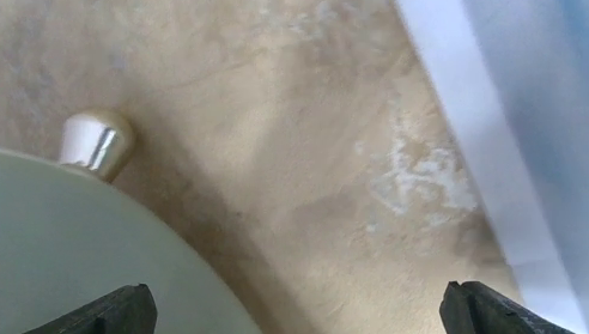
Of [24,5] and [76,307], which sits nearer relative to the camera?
[76,307]

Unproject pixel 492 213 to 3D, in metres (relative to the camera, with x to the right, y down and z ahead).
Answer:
(0.056, 0.013, 0.140)

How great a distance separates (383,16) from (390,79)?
17 millimetres

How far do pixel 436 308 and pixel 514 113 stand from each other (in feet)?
0.250

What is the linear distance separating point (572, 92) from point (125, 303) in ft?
0.387

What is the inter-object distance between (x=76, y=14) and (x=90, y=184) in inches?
2.44

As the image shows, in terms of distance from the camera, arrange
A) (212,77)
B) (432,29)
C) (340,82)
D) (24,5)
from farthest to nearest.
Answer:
(24,5) → (212,77) → (340,82) → (432,29)

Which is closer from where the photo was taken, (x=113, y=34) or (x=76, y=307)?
(x=76, y=307)

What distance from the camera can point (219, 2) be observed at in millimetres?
155

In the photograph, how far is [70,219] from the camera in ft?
0.532

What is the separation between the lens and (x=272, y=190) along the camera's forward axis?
0.182 metres

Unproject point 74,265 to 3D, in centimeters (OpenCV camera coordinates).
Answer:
(-6.6, 3.0, 15.7)

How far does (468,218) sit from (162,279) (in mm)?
101

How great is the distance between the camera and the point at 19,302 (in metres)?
0.145

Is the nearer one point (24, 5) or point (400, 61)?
point (400, 61)

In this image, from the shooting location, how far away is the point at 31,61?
0.708 ft

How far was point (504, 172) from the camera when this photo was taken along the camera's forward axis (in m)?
0.133

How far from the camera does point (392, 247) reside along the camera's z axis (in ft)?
0.545

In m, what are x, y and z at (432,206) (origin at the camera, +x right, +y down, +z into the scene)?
(0.041, 0.012, 0.150)

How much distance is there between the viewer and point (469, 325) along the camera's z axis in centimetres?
13.2

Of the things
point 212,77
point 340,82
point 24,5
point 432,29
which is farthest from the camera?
point 24,5

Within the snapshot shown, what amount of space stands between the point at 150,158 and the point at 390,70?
0.111 meters

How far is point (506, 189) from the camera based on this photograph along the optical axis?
13.5 cm
